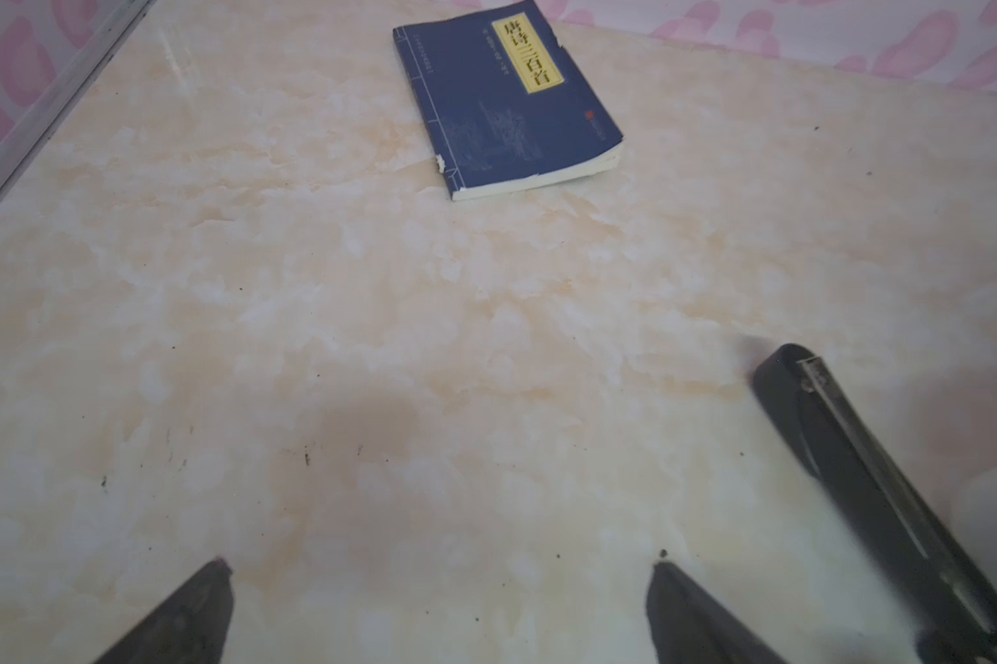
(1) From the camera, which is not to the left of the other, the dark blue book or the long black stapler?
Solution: the long black stapler
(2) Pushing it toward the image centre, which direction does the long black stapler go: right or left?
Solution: left
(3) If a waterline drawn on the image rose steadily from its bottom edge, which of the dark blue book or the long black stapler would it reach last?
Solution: the dark blue book
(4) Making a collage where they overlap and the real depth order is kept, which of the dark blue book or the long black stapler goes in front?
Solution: the long black stapler
